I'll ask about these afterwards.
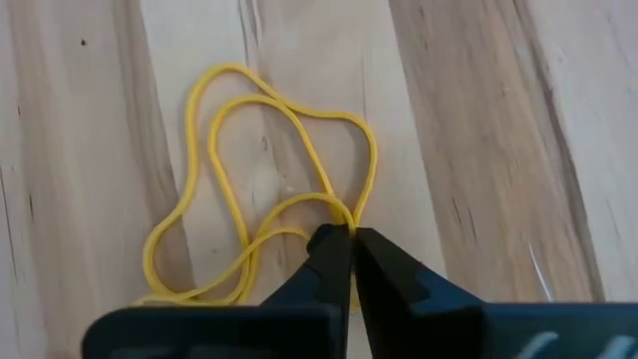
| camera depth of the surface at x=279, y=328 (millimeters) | 35 |
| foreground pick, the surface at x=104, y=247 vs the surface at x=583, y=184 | surface at x=583, y=184 |
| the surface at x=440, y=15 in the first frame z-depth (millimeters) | 92 |
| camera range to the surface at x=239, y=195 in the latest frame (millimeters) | 102 |
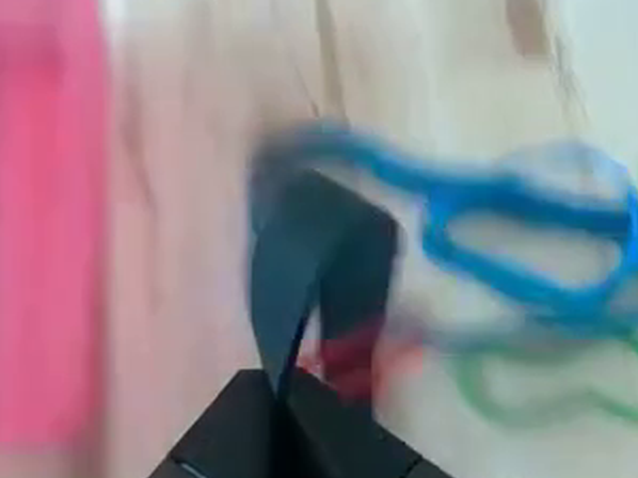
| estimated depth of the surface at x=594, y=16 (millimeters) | 298 |
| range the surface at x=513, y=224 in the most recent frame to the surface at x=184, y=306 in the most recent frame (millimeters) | 122 |
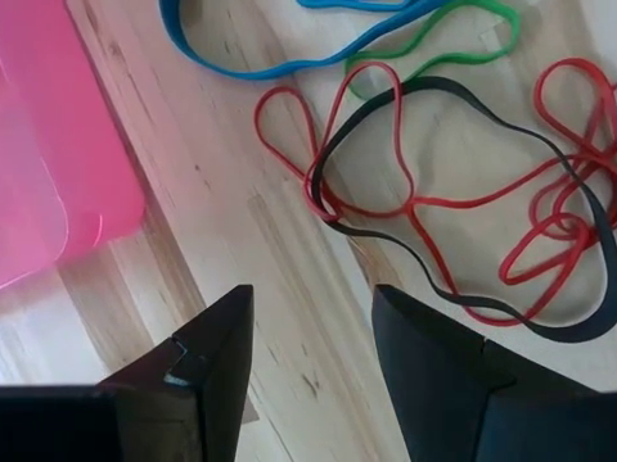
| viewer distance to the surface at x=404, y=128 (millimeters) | 192 |
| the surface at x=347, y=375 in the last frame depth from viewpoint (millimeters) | 214 |
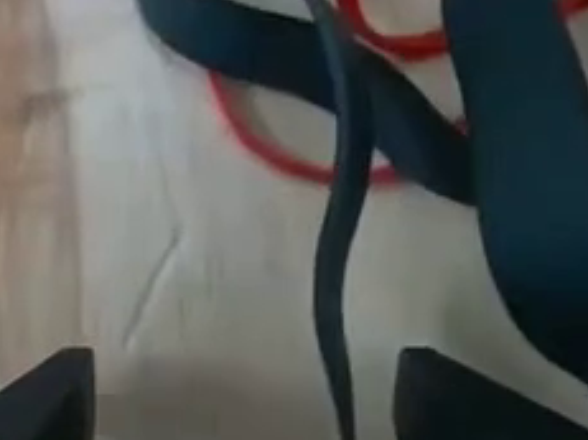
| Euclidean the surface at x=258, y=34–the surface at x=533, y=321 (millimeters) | 54 |
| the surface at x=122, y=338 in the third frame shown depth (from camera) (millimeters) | 246 |
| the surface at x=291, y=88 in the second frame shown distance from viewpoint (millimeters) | 281 |
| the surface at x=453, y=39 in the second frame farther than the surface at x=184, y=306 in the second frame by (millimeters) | 46 |
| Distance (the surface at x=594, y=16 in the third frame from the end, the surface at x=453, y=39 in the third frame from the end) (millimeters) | 57 |
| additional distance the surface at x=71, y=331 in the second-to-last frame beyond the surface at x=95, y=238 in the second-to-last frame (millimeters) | 71 |
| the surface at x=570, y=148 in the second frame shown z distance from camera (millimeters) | 276 |
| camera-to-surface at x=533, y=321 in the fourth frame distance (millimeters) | 114 |
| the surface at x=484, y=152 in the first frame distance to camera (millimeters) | 91 |
